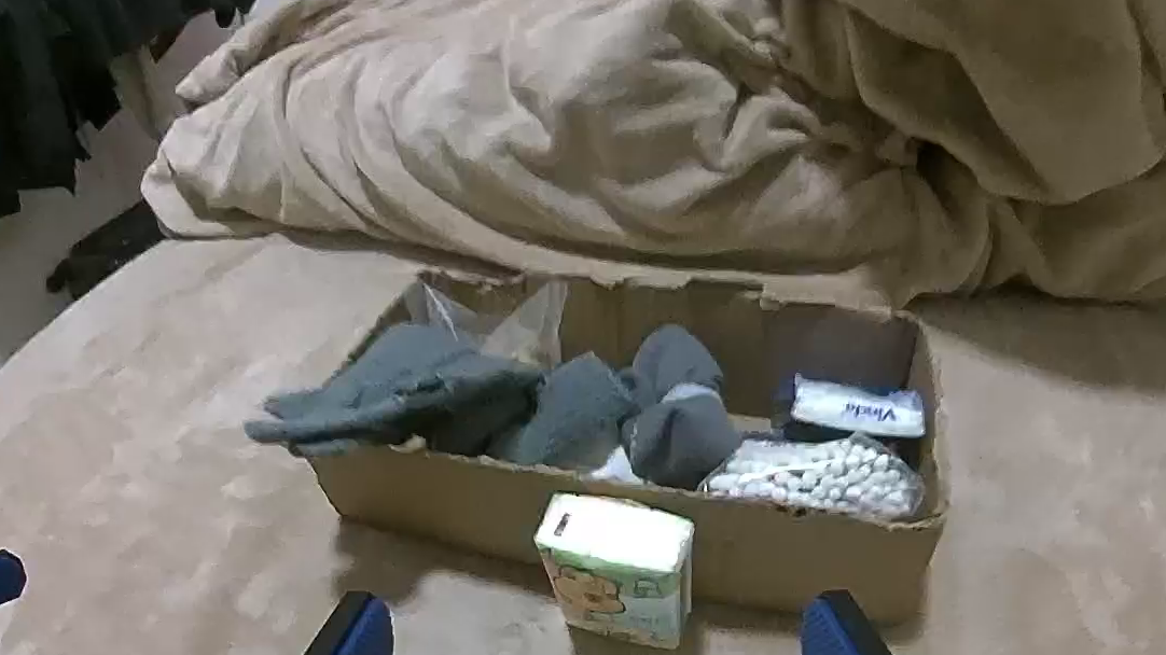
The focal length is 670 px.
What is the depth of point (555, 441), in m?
0.254
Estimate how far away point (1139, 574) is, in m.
0.216
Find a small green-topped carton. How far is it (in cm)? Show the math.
Pixel: (615, 558)
Endpoints: (535, 546), (689, 586)
Span in the image = √((689 − 535)² + (586 − 546)²) = 159 px
True span ≈ 5.0 cm
Depth = focal length × true span / span in the image = 670 × 5.0 / 159 = 21.1 cm
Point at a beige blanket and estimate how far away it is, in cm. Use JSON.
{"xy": [962, 28], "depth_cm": 25.3}
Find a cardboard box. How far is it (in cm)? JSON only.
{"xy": [759, 553], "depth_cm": 22.0}
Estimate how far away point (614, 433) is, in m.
0.261
